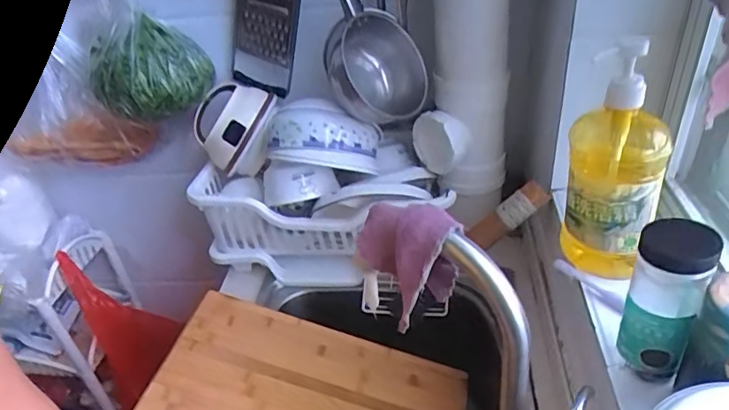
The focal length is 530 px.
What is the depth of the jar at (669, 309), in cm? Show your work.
Edge pixels: (687, 219), (647, 379)
Physical span: about 14.6 cm
Span in pixels = sqrt((687 - 647)^2 + (379 - 219)^2) = 165 px
Distance = focal length * physical span / span in pixels = 530 * 14.6 / 165 = 46.9 cm
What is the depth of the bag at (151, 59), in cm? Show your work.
Edge pixels: (88, 66), (214, 66)
Physical span: about 21.9 cm
Span in pixels = 214 - 88 = 126 px
Distance = focal length * physical span / span in pixels = 530 * 21.9 / 126 = 92.1 cm
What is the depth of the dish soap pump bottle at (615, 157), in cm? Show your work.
Edge pixels: (630, 37), (607, 278)
Physical span: about 26.7 cm
Span in pixels = sqrt((630 - 607)^2 + (278 - 37)^2) = 242 px
Distance = focal length * physical span / span in pixels = 530 * 26.7 / 242 = 58.5 cm
